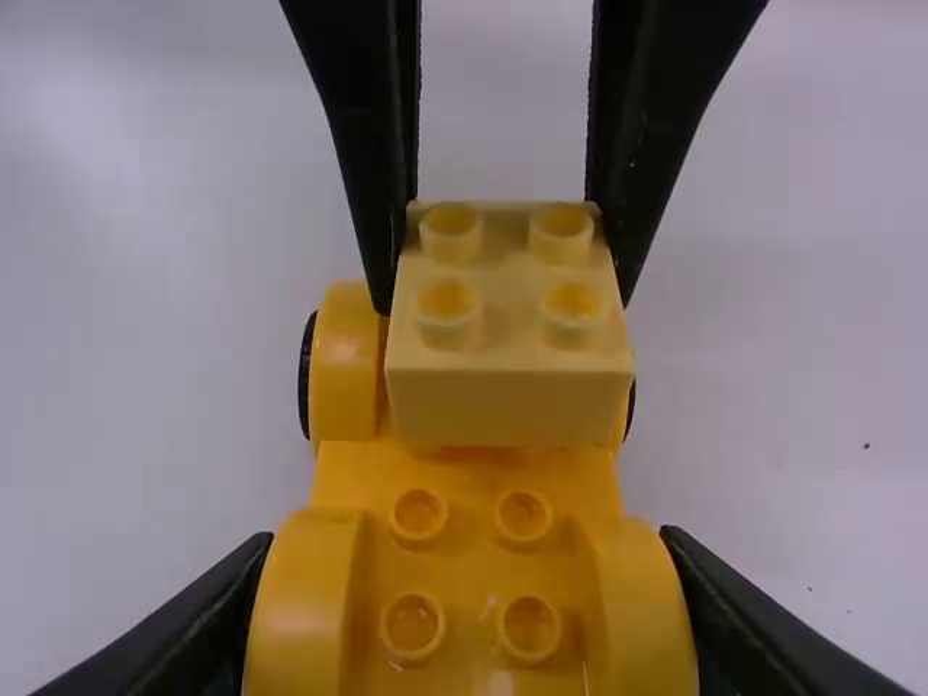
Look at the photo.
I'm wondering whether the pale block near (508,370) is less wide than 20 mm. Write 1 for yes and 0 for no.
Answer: 0
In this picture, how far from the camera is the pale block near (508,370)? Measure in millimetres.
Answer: 76 mm.
